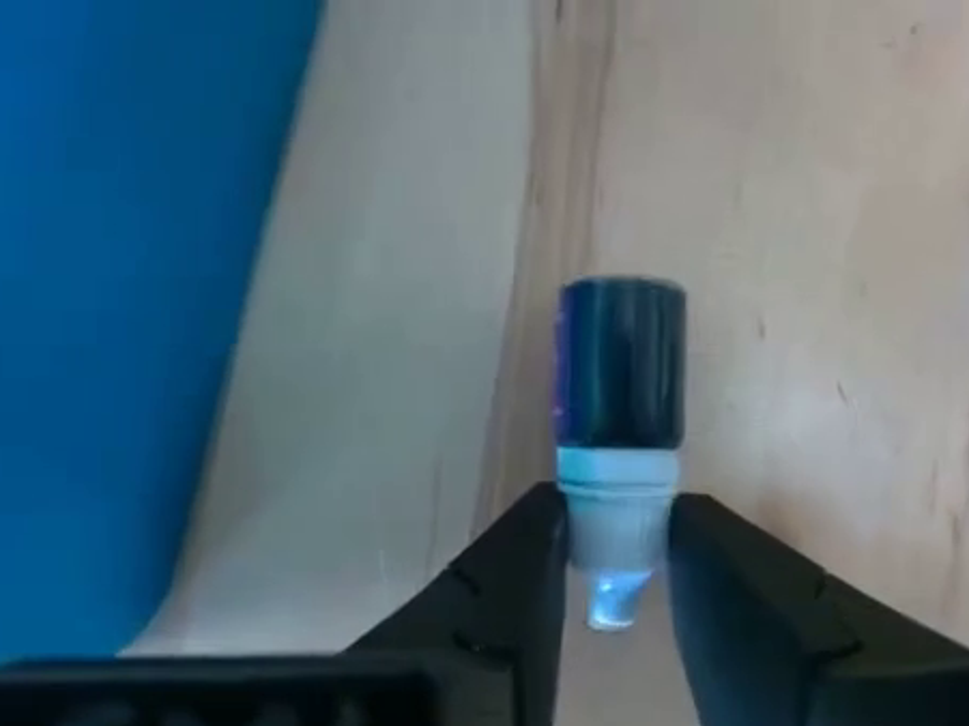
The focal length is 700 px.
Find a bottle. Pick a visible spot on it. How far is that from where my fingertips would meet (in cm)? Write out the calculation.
Where the fingertips would meet: pixel (618, 515), depth ≈ 11.0 cm
Bottle: pixel (622, 312), depth ≈ 9.4 cm
Forward = object depth - fingertip depth = 9.4 - 11.0 = -1.6 cm
Right of the fingertips ≈ -0.1 cm
Down from the fingertips ≈ -3.0 cm
Total distance = √(forward² + right² + down²) = √((-1.6)² + (-0.1)² + (-3.0)²) = 3.4 cm
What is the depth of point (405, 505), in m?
0.110
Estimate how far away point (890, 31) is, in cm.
10.8
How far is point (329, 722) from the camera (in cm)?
3.5
